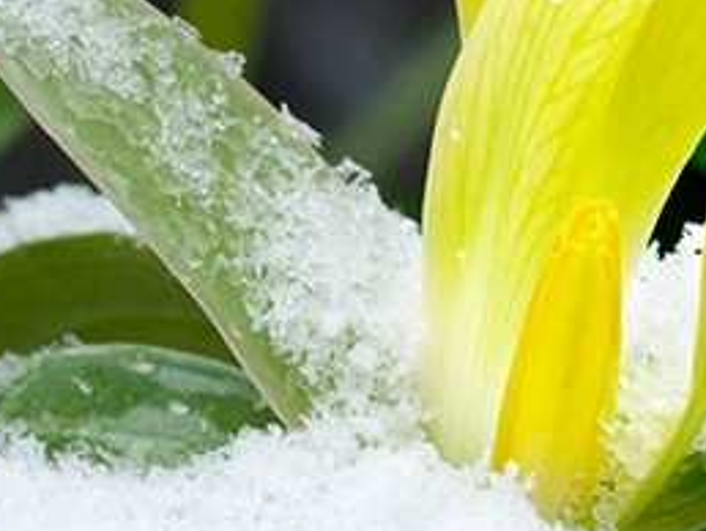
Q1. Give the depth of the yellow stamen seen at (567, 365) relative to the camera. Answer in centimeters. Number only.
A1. 18.0

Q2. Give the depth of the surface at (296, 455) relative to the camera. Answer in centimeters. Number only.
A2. 18.4

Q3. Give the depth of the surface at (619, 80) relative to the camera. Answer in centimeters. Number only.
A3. 17.6

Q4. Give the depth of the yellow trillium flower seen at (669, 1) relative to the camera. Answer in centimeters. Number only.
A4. 17.3

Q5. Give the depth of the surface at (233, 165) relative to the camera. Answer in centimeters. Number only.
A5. 18.1

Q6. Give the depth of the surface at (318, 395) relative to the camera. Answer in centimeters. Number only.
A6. 18.4

